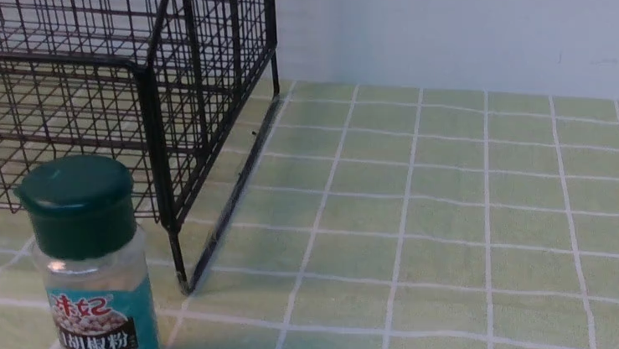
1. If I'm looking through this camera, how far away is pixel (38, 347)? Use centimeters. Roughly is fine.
Roughly 35 centimeters.
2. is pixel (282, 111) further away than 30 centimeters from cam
Yep.
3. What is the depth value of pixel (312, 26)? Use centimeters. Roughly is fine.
Roughly 57 centimeters.
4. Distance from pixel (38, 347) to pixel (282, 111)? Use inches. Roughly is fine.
Roughly 10 inches.
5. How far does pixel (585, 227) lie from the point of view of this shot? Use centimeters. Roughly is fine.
Roughly 42 centimeters.
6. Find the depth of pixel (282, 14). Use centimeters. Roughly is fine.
Roughly 57 centimeters.
